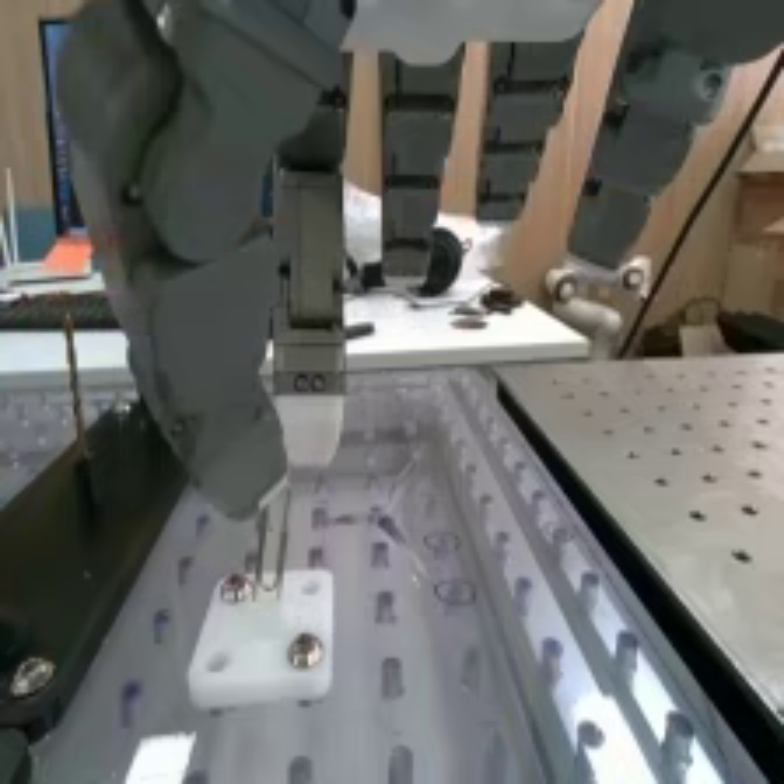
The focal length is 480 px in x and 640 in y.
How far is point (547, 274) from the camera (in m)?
2.599
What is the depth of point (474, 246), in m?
1.059
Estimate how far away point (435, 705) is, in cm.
13.5
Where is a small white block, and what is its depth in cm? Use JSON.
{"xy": [239, 656], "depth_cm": 14.0}
